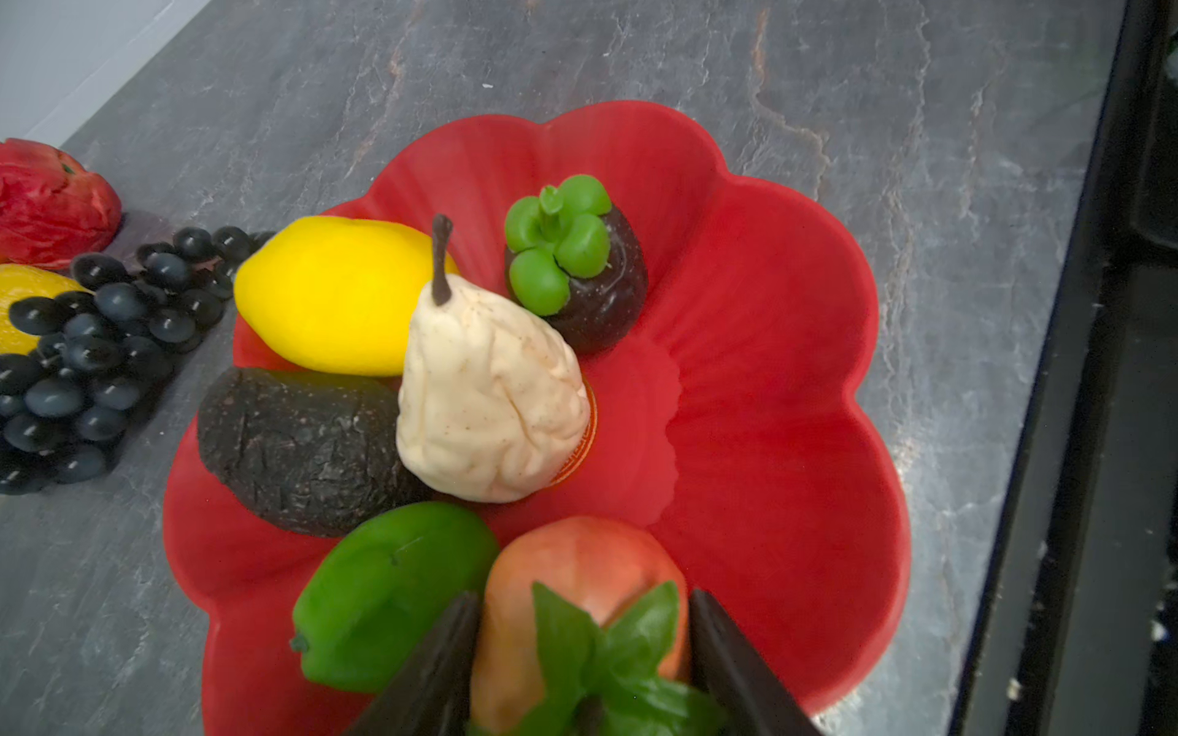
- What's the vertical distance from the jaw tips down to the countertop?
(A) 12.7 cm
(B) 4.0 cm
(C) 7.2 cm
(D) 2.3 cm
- (C) 7.2 cm
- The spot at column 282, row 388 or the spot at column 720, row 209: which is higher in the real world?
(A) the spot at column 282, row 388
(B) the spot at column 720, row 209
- (A) the spot at column 282, row 388
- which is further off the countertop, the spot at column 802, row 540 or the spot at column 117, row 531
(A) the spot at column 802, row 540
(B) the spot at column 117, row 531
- (A) the spot at column 802, row 540
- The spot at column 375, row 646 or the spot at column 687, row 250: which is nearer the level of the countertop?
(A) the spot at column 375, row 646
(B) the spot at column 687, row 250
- (B) the spot at column 687, row 250
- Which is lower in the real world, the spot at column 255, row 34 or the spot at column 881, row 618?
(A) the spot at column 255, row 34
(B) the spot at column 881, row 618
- (A) the spot at column 255, row 34
